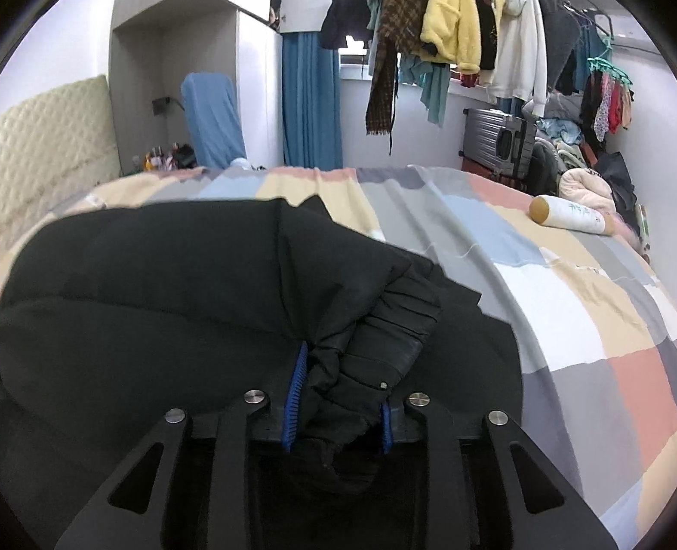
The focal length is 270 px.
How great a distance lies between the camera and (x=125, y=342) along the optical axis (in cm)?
10.6

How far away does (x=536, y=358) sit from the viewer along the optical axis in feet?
0.657

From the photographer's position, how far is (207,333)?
117mm

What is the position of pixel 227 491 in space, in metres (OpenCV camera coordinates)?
(-0.023, 0.045, 0.038)

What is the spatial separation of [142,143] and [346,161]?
1433mm

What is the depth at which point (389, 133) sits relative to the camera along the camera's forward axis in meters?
1.058

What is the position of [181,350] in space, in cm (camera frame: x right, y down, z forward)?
(-7.6, 3.6, 10.9)

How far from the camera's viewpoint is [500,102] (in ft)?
4.375

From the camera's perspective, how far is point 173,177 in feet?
2.069

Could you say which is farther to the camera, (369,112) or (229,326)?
(369,112)

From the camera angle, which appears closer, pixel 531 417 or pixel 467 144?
pixel 531 417

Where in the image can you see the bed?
[566,303]

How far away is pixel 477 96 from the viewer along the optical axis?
4.641 ft

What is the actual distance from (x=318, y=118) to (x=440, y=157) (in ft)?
3.190

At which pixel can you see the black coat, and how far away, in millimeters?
(174,294), 125 millimeters

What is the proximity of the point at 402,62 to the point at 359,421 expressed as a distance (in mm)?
1598

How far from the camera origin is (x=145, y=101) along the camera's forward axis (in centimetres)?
76.2

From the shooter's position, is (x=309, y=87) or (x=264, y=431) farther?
(x=309, y=87)

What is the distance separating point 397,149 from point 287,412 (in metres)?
2.065

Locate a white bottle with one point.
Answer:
(570, 215)
